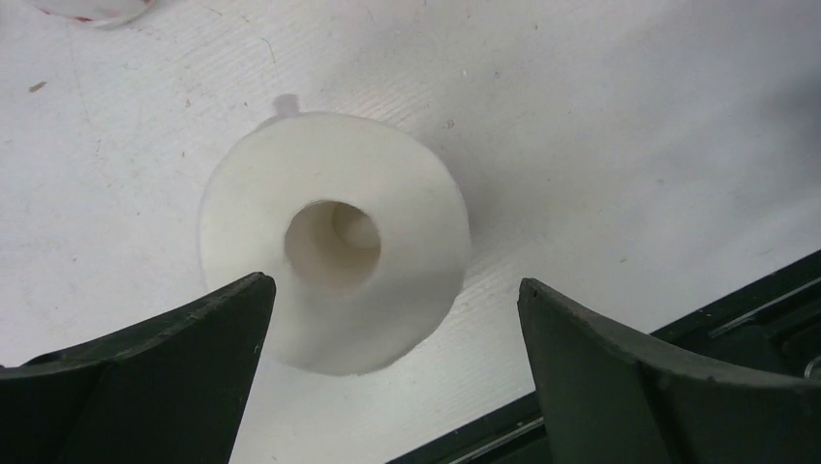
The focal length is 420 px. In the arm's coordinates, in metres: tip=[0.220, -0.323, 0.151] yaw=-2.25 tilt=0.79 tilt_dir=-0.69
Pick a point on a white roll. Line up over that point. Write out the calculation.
White roll: at (366, 297)
Going straight down, the gripper lands at: (395, 274)
Offset right in the image ≈ -0.012 m
Offset up in the image ≈ -0.011 m
Image right, in the arm's axes = (cos(yaw), sin(yaw)) = (cos(-2.25), sin(-2.25)) = (-0.628, -0.778)
Image up, in the arm's axes = (-sin(yaw), cos(yaw)) = (0.778, -0.628)
Move = offset right * image right + offset up * image up = -0.012 * (-0.628, -0.778) + (-0.011) * (0.778, -0.628) = (-0.001, 0.016) m
Goal = tip + move = (0.220, -0.323) + (-0.001, 0.016) = (0.219, -0.307) m
Length of the move = sqrt((-0.001)^2 + 0.016^2) = 0.016 m
Lined up before moving (within 0.02 m)? 0.016 < 0.02, so yes
